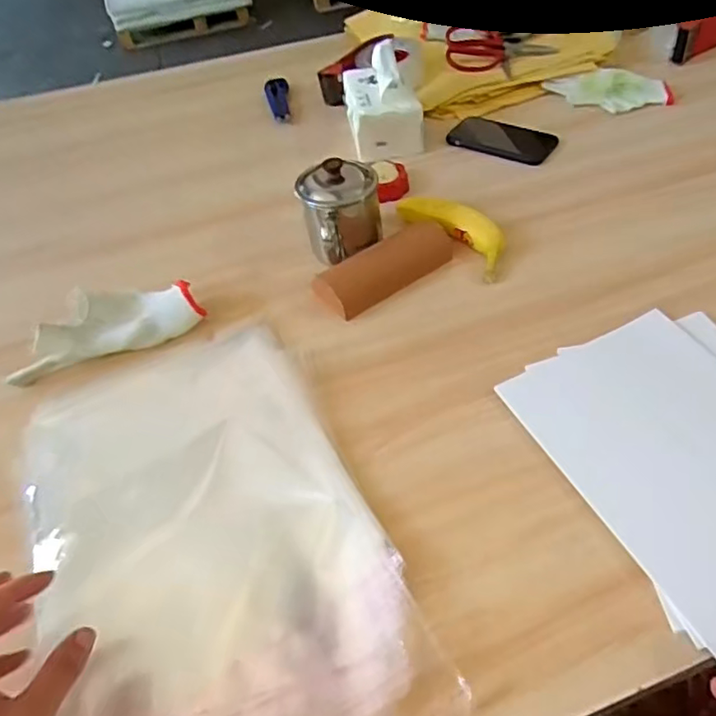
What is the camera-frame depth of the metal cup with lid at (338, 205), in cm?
66.5
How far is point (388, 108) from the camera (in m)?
0.79
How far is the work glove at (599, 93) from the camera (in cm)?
92.3
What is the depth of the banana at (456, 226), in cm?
69.3
